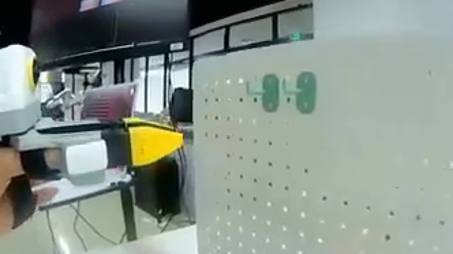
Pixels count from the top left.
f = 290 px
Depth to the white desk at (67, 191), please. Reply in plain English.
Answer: The camera is separated from the white desk at (67, 191) by 57.2 cm.
